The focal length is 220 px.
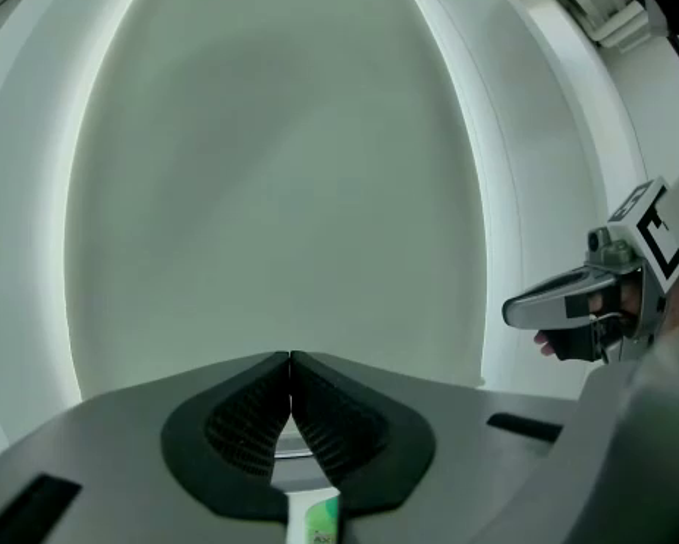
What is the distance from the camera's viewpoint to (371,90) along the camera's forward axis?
32.0 cm

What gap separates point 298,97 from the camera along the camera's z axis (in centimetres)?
28.1

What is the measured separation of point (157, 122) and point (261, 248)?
0.852 ft

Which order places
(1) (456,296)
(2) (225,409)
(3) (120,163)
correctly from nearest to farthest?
1. (2) (225,409)
2. (3) (120,163)
3. (1) (456,296)

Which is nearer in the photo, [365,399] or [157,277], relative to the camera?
[365,399]

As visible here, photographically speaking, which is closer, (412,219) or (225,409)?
(225,409)

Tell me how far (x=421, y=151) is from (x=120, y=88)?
21.25 inches

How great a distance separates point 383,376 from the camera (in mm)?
89

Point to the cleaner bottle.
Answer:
(320, 534)

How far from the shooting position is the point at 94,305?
0.681 feet

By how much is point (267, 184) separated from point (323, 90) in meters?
0.192

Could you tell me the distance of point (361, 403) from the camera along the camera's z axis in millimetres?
69

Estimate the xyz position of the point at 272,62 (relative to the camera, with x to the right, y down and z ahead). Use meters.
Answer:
(-0.095, -0.348, 0.261)

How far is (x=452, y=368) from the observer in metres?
0.418

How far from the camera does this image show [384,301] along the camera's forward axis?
0.354 meters

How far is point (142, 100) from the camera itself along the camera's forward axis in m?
0.198

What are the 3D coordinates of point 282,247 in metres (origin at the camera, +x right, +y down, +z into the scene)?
(-0.078, -0.034, 0.295)

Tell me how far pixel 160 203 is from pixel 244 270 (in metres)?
0.156
